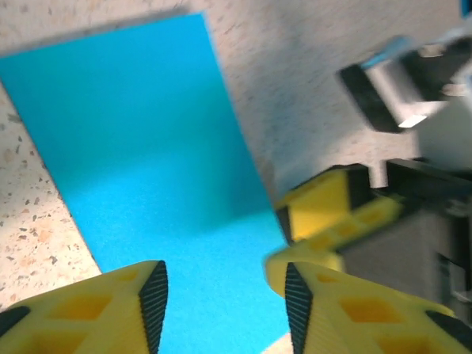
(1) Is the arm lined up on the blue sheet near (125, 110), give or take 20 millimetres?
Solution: nope
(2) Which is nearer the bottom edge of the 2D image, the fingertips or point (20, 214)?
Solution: the fingertips
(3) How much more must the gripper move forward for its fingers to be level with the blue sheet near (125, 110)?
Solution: 7.6 centimetres
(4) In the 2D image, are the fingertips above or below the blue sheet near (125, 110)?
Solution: below
